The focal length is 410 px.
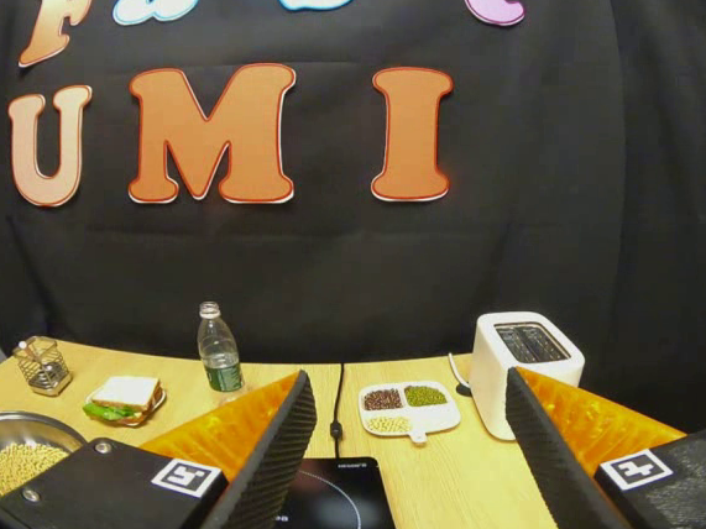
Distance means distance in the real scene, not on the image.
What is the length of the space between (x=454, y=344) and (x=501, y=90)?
0.658 m

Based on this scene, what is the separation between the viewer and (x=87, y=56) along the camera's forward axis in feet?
2.129

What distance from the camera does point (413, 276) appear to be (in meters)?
0.827

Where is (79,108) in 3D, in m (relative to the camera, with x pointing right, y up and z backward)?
(-0.651, 0.363, -0.683)

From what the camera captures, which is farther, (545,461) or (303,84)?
(303,84)

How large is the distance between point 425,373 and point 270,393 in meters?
0.620

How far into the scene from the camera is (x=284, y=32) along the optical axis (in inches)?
26.68

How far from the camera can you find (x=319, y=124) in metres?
0.736

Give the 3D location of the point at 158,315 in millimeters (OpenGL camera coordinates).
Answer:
(-449, -149, -833)

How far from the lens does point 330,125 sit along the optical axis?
0.739 meters

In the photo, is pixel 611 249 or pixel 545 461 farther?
pixel 611 249

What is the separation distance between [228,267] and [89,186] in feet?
1.293

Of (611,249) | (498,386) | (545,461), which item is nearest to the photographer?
(545,461)

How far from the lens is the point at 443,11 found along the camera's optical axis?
2.244 ft

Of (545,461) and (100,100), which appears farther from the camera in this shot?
(100,100)

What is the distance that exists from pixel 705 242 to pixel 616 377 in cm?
46.4

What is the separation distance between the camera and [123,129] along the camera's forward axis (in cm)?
71.0

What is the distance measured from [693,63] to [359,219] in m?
0.903

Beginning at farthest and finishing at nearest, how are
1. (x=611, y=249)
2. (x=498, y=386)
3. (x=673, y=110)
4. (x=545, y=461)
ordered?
(x=611, y=249) > (x=673, y=110) > (x=498, y=386) > (x=545, y=461)

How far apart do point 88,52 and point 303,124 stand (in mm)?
596

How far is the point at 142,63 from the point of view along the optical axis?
67.1 cm

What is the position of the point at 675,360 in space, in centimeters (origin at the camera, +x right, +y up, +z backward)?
(73.7, -30.2, -68.2)

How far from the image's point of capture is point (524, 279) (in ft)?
2.767
